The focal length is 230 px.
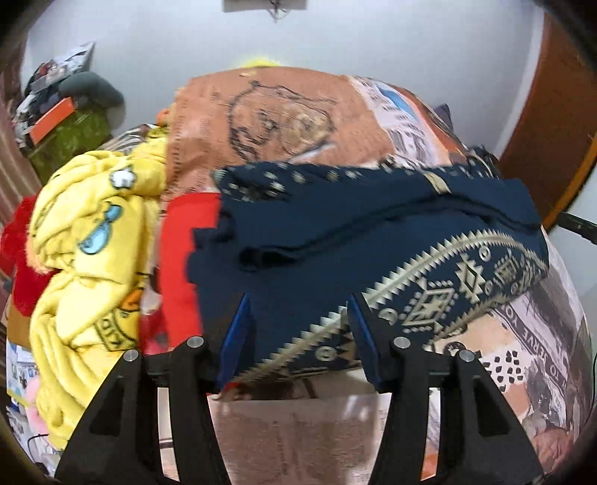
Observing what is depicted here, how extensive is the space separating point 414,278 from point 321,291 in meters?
0.06

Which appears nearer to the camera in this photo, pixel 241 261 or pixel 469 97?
pixel 241 261

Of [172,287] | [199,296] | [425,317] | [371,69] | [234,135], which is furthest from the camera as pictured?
[371,69]

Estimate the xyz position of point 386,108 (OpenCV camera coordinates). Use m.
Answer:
(0.190, -0.284, 0.404)

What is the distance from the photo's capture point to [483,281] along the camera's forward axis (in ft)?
0.45

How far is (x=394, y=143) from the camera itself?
343 mm

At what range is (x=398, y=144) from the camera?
34.4 cm

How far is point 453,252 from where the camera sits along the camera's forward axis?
0.463ft

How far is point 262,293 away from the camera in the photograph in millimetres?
149

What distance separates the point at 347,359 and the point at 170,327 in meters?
0.16

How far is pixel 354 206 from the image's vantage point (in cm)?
17.2

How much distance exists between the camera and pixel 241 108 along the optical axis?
0.35m

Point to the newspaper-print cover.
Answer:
(299, 440)

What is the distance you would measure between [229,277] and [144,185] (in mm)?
223

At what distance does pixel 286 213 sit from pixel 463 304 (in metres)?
0.16

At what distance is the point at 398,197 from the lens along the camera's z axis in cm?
16.7

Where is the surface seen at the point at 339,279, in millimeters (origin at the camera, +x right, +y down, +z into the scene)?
(26, 24, 143)

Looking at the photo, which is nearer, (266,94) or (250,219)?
(250,219)
